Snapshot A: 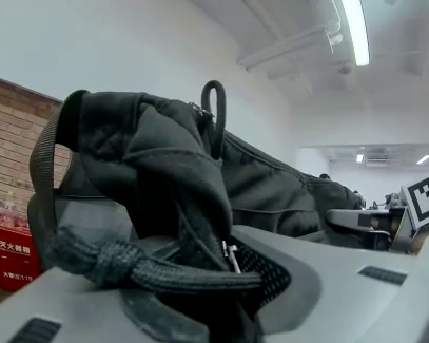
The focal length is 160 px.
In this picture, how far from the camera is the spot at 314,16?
1.07 metres
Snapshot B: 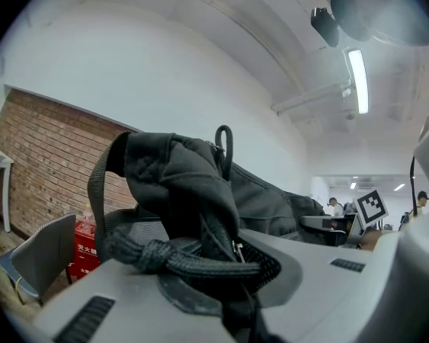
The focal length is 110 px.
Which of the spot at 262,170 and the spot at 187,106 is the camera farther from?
the spot at 262,170
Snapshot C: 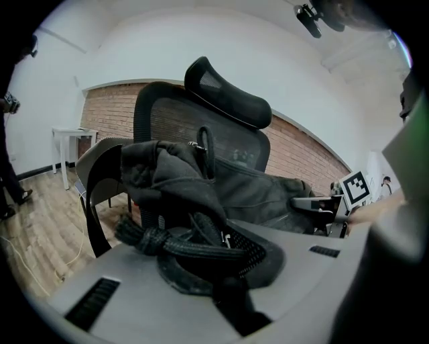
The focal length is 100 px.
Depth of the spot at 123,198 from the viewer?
0.98 metres
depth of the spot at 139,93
0.16 metres
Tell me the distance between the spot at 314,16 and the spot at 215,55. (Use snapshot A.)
1.22 metres
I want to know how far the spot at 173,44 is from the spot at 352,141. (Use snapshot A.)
2.88 metres
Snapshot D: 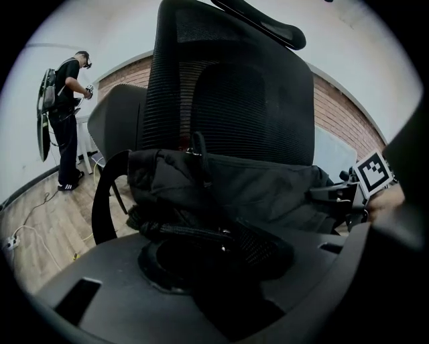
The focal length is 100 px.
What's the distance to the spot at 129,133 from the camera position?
0.41 metres
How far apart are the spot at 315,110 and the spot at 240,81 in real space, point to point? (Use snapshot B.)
1.49 metres
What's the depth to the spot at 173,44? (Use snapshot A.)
1.13 metres
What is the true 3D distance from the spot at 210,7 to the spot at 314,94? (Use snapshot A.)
2.34 metres
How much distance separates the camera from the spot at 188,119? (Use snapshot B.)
0.99 metres
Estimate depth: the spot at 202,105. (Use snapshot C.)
0.25 metres
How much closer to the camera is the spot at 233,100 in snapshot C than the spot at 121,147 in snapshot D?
0.11 metres
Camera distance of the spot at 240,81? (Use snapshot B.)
1.28 metres
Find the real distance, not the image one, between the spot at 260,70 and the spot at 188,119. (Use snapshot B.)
1.38 metres
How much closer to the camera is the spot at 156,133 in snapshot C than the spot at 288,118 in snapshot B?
1.67 metres
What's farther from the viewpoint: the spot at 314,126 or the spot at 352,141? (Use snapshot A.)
the spot at 314,126
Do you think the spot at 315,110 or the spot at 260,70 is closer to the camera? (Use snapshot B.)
the spot at 260,70
